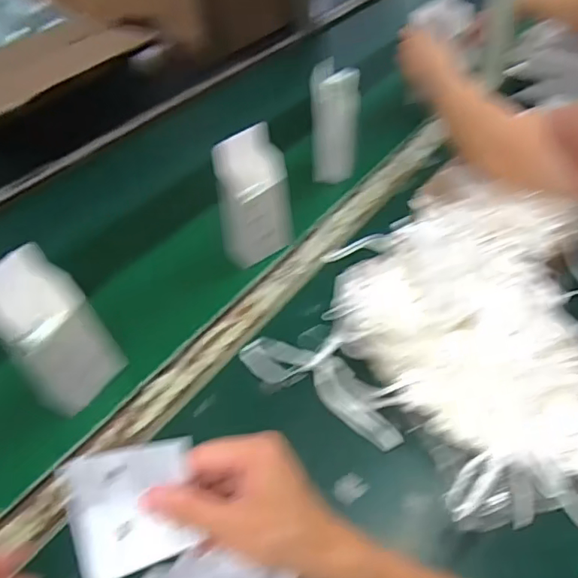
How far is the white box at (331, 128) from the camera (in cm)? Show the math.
Endpoints: (333, 57), (333, 183)
Physical span ≈ 18.2 cm
Span in pixels = 183 - 57 = 126 px
Focal length ≈ 550 px
Depth = focal length × physical span / span in pixels = 550 × 18.2 / 126 = 79.4 cm
